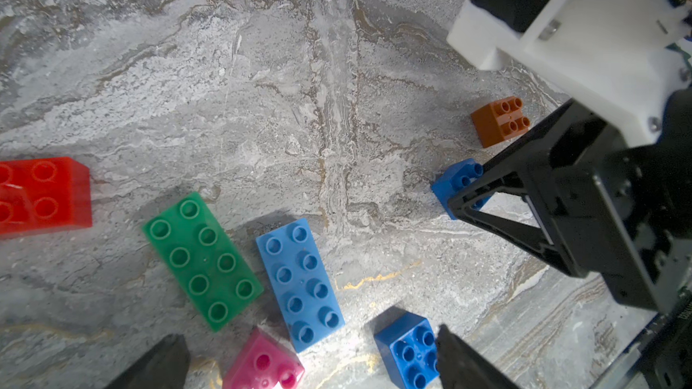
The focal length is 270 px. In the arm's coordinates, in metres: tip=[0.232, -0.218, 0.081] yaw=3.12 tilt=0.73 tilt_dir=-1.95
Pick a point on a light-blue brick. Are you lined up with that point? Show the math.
Light-blue brick: at (299, 283)
Spot straight below the gripper: (284, 319)
Offset right in the picture ≈ 0.009 m
Offset up in the picture ≈ 0.018 m
Picture right, in the arm's axes = (cos(yaw), sin(yaw)) = (cos(3.12), sin(3.12)) = (-1.000, 0.022)
Picture up, in the arm's axes = (-sin(yaw), cos(yaw)) = (-0.022, -1.000)
Move = offset right * picture right + offset up * picture up = 0.009 * (-1.000, 0.022) + 0.018 * (-0.022, -1.000) = (-0.009, -0.018) m
Target = tip + move = (0.232, -0.218) + (-0.009, -0.018) = (0.223, -0.236) m
Distance to move = sqrt((-0.009)^2 + (-0.018)^2) = 0.02012 m
Lined up (within 0.02 m)? 0.02012 >= 0.02, so no
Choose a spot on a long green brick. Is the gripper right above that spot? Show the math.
Long green brick: at (202, 261)
Spot straight below the gripper: (284, 319)
Offset right in the picture ≈ -0.044 m
Offset up in the picture ≈ 0.030 m
Picture right, in the arm's axes = (cos(yaw), sin(yaw)) = (cos(3.12), sin(3.12)) = (-1.000, 0.022)
Picture up, in the arm's axes = (-sin(yaw), cos(yaw)) = (-0.022, -1.000)
Move = offset right * picture right + offset up * picture up = -0.044 * (-1.000, 0.022) + 0.030 * (-0.022, -1.000) = (0.043, -0.031) m
Target = tip + move = (0.232, -0.218) + (0.043, -0.031) = (0.275, -0.249) m
Distance to move = sqrt(0.043^2 + (-0.031)^2) = 0.053 m
Lined up (within 0.02 m)? 0.053 >= 0.02, so no
